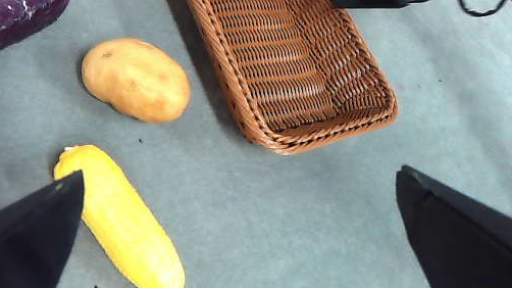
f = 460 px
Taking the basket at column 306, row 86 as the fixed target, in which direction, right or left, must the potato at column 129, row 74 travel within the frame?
right
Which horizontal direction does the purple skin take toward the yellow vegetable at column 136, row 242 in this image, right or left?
right
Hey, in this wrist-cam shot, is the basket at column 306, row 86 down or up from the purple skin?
down
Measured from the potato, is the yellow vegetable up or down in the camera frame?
down
